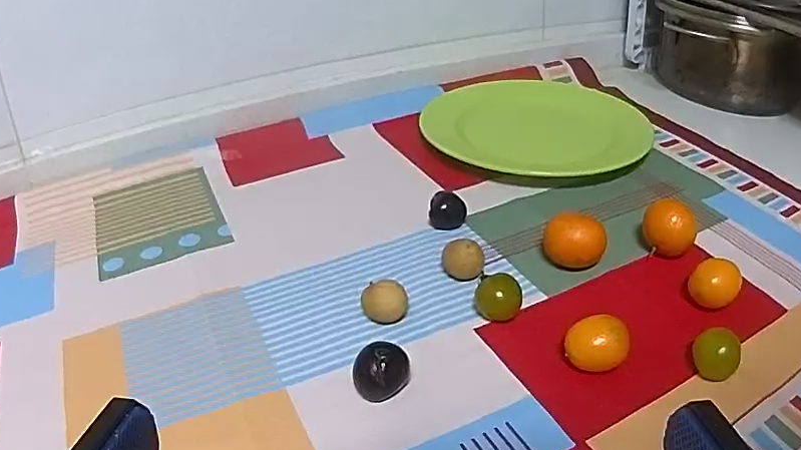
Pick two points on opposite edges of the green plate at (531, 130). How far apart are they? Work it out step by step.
Real span ≈ 22.1 cm
Opposite edges: (419, 124), (652, 132)
Span in the image = √((652 - 419)² + (132 - 124)²) = 233 px
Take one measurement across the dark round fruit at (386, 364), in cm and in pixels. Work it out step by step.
Real span ≈ 3.2 cm
Opposite edges: (358, 393), (402, 349)
Span in the image = √((402 - 358)² + (393 - 349)²) = 62 px
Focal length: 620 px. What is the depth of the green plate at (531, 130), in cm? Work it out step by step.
Distance = focal length × real span / span in the image = 620 × 22.1 / 233 = 58.8 cm
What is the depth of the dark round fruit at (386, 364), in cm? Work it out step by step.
Distance = focal length × real span / span in the image = 620 × 3.2 / 62 = 32.0 cm
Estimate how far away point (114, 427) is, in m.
0.091
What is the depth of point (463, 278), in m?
0.394
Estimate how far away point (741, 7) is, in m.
0.567
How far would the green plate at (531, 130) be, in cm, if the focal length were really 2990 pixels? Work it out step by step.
Distance = focal length × real span / span in the image = 2990 × 22.1 / 233 = 283.6 cm
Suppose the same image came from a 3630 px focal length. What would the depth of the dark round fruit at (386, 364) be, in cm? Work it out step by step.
Distance = focal length × real span / span in the image = 3630 × 3.2 / 62 = 187.4 cm
